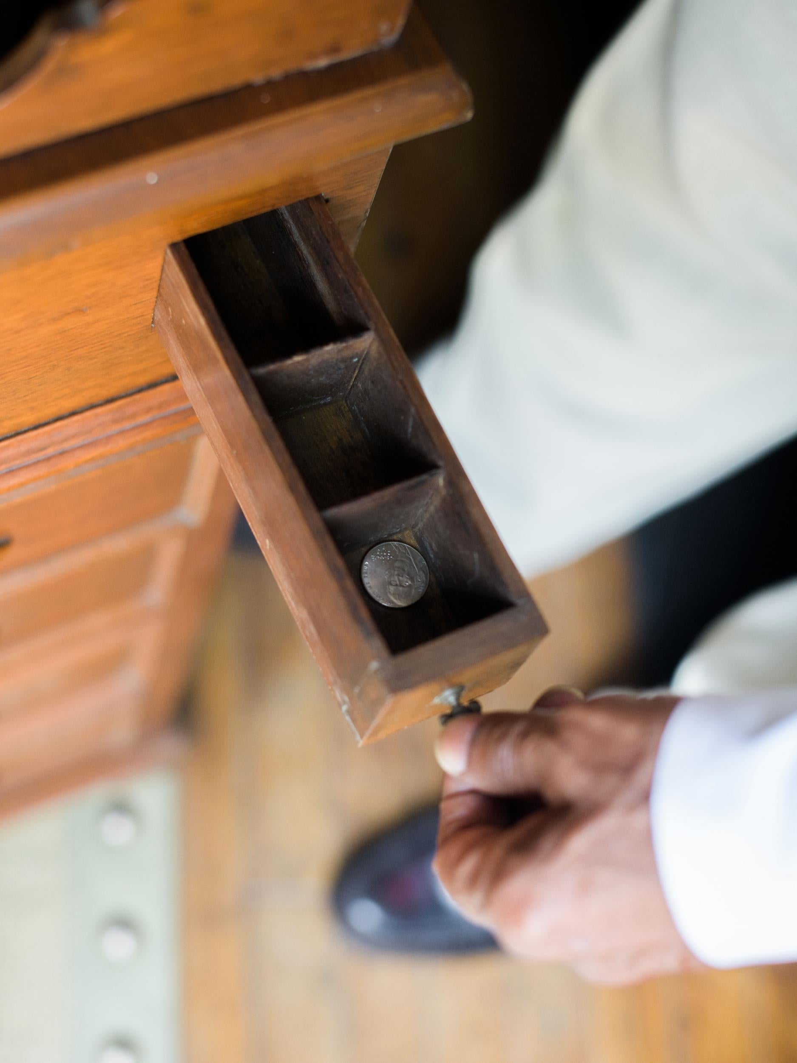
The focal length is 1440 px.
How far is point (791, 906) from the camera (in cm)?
57.7
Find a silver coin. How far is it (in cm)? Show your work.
Location: (394, 574)
Endpoints: (367, 553), (422, 595)
Size in pixels = √((422 − 367)² + (595 − 553)²) = 69 px
Real size ≈ 2.4 cm
Distance from the camera = focal length × real size ÷ size in pixels = 1440 × 2.4 ÷ 69 = 50.1 cm
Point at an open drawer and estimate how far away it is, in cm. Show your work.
Location: (342, 467)
Endpoints: (223, 228), (466, 696)
Size in pixels = √((466 − 223)² + (696 − 228)²) = 527 px
Real size ≈ 17.7 cm
Distance from the camera = focal length × real size ÷ size in pixels = 1440 × 17.7 ÷ 527 = 48.4 cm
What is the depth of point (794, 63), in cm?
63.8
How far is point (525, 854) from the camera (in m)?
0.58
